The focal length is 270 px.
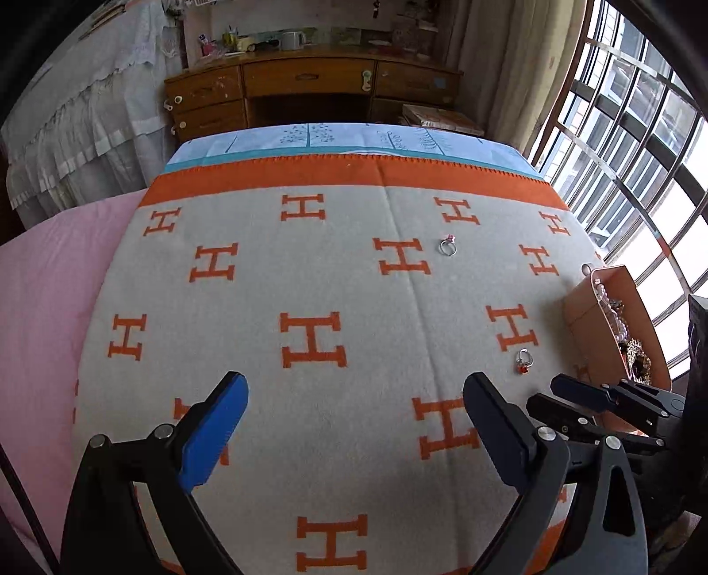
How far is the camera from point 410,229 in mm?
265

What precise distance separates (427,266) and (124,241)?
0.35 meters

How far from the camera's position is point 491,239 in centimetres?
26.9

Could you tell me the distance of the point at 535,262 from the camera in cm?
25.9

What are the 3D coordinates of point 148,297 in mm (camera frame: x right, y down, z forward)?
(-192, -2, 204)

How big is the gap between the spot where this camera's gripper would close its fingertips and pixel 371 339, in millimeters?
72

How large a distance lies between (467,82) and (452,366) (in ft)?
3.68

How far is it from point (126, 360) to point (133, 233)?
0.556 feet

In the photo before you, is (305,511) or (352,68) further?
(352,68)

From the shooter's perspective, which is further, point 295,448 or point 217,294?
point 217,294

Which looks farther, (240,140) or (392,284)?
(240,140)

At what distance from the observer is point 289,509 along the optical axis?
133 millimetres

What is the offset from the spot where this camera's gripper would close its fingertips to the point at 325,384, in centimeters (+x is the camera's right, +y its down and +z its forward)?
(-1.9, 2.3, 5.0)

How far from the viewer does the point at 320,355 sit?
7.54 inches

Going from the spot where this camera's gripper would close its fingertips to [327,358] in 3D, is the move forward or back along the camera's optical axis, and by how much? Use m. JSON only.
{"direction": "forward", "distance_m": 0.060}

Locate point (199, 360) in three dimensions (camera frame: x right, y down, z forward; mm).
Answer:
(-117, 46, 181)

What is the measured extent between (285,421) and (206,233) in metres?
0.20

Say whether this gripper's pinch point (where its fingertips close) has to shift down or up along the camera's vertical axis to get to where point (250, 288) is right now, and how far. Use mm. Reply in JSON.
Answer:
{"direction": "up", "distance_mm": 44}

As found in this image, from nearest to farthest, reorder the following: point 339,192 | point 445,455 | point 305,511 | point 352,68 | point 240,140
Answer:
point 305,511 → point 445,455 → point 339,192 → point 240,140 → point 352,68

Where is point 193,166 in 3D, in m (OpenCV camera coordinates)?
(-0.237, -0.199, 0.319)

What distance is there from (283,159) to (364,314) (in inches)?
9.87

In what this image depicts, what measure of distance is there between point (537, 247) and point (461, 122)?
0.73m

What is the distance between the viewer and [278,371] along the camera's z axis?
18.3 cm

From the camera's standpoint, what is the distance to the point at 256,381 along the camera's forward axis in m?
0.18

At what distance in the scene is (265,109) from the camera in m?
0.92

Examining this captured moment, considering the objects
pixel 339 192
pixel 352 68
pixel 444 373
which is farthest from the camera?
pixel 352 68

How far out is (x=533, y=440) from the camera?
0.06 meters
